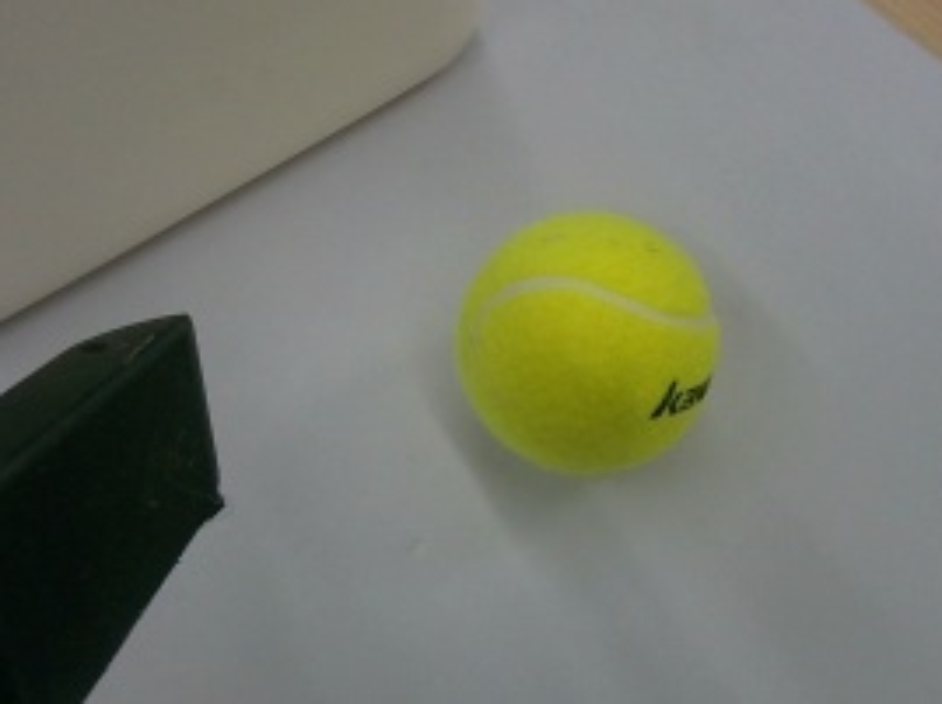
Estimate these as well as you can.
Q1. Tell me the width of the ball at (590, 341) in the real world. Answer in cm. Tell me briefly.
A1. About 6.4 cm.

